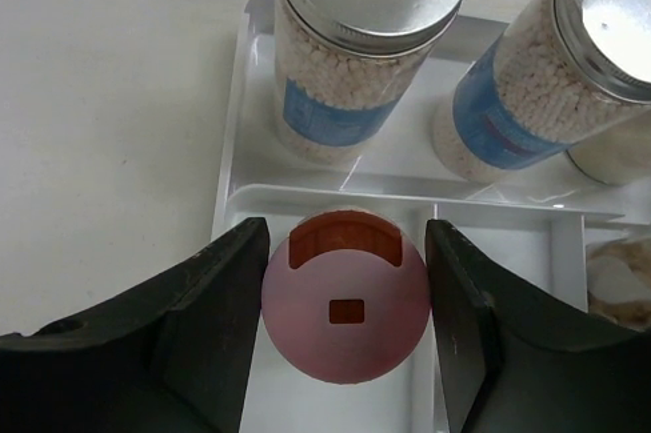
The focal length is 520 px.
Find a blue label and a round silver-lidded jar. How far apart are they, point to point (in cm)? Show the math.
Blue label: pixel (492, 133), depth ≈ 23.6 cm
Round silver-lidded jar: pixel (628, 25), depth ≈ 16.2 cm
Gap across the image ≈ 3.7 cm
Depth gap = 23.6 - 16.2 = 7.4 cm
Straight-line distance = sqrt(gap across the image^2 + depth gap^2) = sqrt(3.7^2 + 7.4^2) = 8.3 cm
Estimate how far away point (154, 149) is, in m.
0.277
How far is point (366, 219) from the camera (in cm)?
12.7
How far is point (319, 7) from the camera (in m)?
0.146
